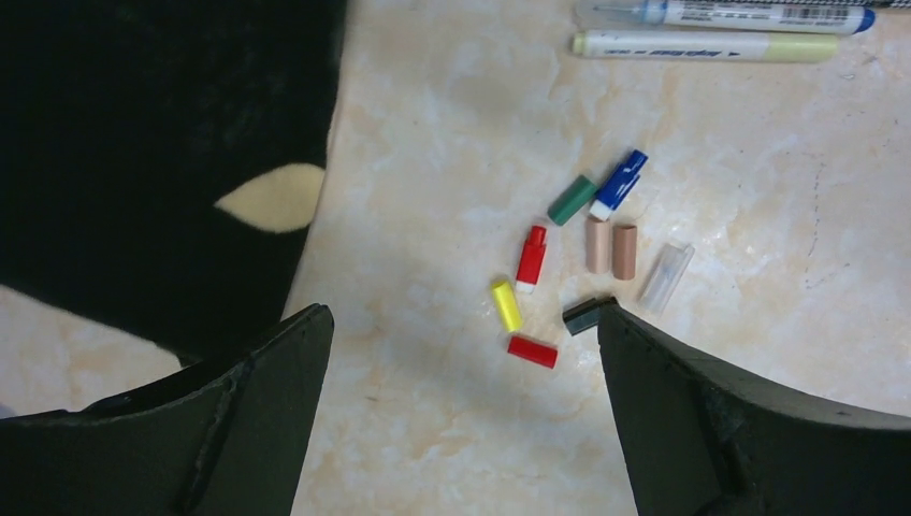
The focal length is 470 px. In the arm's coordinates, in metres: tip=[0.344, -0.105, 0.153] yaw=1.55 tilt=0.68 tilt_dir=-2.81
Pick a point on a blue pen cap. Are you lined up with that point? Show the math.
Blue pen cap: pixel (621, 182)
Where the gripper would land if lowered straight down: (523, 238)
Error right in the picture: about 0.051 m
Error up in the picture: about 0.035 m
Picture right, in the arm's axes = (cos(yaw), sin(yaw)) = (cos(1.55), sin(1.55)) = (0.021, 1.000)
Picture up, in the arm's axes = (-sin(yaw), cos(yaw)) = (-1.000, 0.021)
Move = error right * picture right + error up * picture up = 0.051 * (0.021, 1.000) + 0.035 * (-1.000, 0.021) = (-0.034, 0.052) m
New position = tip + move = (0.344, -0.105) + (-0.034, 0.052) = (0.310, -0.053) m
Distance to move = sqrt((-0.034)^2 + 0.052^2) = 0.062 m
Lined up (within 0.02 m)? 0.062 >= 0.02, so no
